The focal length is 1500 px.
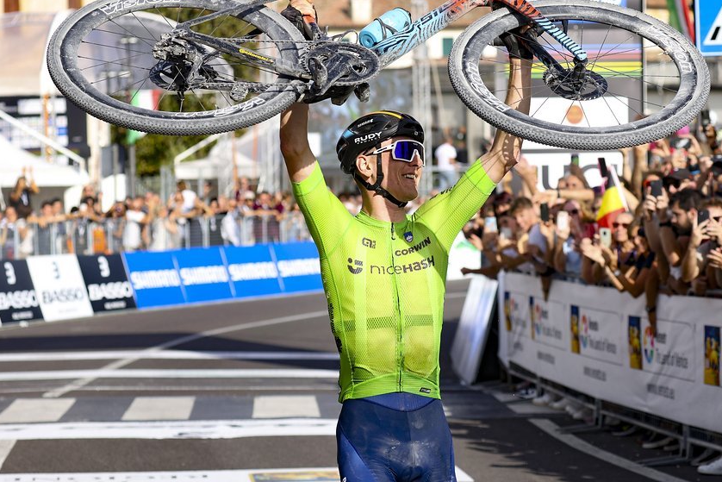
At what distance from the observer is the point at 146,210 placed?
107 ft

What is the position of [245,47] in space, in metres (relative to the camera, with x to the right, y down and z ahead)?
(-0.47, -0.78, 6.09)

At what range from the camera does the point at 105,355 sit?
21192mm

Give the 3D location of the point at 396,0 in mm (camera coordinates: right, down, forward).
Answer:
(1825, -12284, 76476)

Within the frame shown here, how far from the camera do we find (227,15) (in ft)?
19.9

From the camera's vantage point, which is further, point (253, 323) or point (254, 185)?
point (254, 185)

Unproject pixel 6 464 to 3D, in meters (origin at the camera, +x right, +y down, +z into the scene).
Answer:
(-2.83, 1.78, 12.11)

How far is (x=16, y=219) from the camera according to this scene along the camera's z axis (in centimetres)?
2828

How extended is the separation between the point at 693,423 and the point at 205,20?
697 centimetres

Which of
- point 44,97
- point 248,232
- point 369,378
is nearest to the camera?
point 369,378

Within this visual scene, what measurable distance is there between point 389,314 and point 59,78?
1643 mm

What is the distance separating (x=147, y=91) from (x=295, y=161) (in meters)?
1.35

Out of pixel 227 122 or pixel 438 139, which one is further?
pixel 438 139

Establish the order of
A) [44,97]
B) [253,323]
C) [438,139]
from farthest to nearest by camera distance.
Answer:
[438,139]
[44,97]
[253,323]

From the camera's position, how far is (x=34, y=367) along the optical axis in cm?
1979

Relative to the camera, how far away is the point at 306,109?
5.86 m

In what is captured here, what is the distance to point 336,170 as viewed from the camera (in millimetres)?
68270

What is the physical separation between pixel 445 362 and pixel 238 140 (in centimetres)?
3445

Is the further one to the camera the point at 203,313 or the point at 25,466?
the point at 203,313

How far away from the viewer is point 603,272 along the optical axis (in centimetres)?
1351

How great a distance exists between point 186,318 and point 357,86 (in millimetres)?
22280

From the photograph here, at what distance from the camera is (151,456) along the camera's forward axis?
1238 centimetres

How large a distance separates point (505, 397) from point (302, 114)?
35.6 ft
